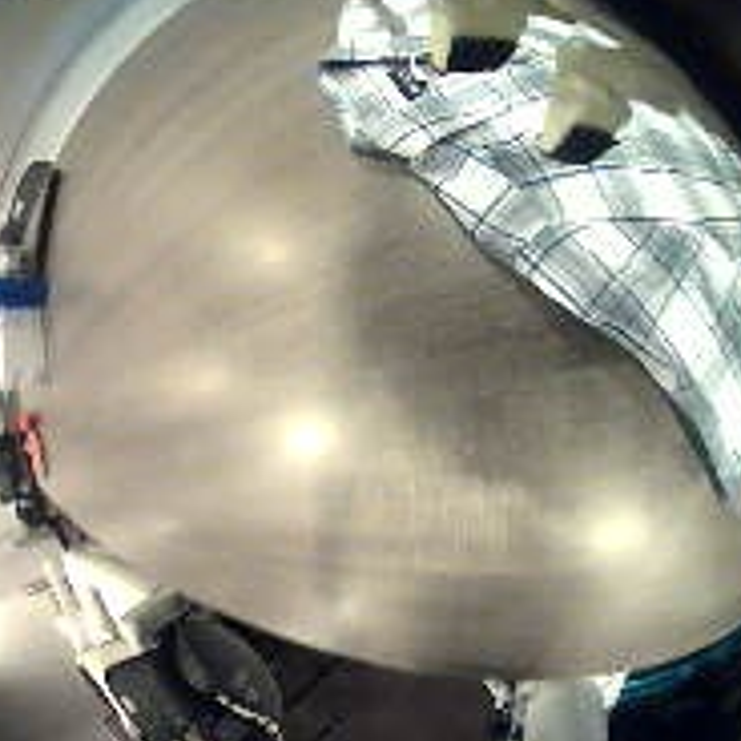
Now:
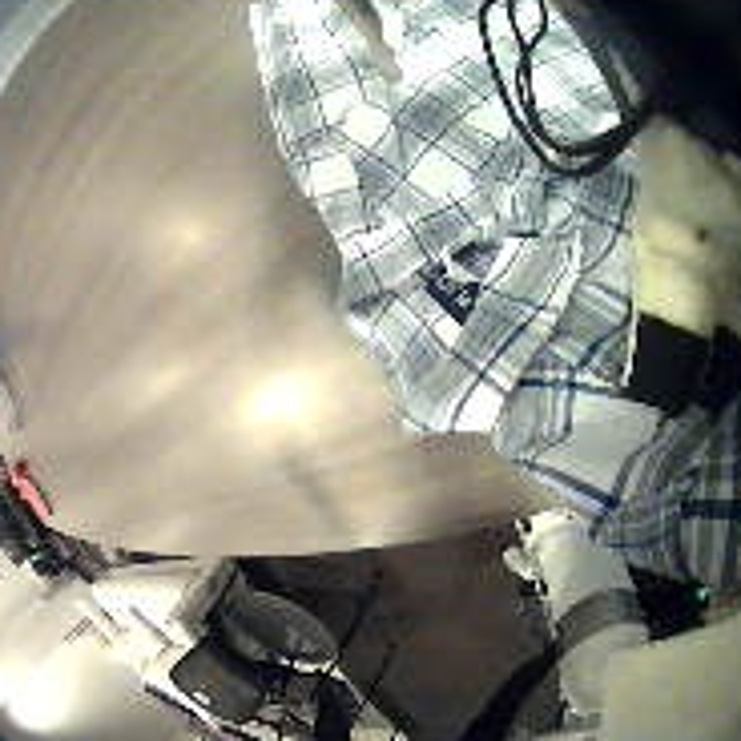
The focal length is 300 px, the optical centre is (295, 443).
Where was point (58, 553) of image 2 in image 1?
[45, 508]
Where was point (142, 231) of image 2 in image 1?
[223, 232]
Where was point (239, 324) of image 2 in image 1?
[295, 369]
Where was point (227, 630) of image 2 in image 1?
[178, 649]
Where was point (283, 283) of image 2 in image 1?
[363, 342]
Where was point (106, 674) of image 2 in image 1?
[46, 639]
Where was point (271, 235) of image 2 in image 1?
[363, 281]
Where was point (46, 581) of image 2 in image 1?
[23, 529]
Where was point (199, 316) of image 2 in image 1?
[253, 344]
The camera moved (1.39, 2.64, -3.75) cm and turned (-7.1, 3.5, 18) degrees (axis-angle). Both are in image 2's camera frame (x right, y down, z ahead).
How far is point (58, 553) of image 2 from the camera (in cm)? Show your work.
Same point in image 1: (45, 508)
Lens distortion: too large to triangulate
Depth by eye ≈ 336.7 cm
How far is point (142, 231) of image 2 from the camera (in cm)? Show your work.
Same point in image 1: (223, 232)
Lens distortion: too large to triangulate
Depth by eye ≈ 23.9 cm
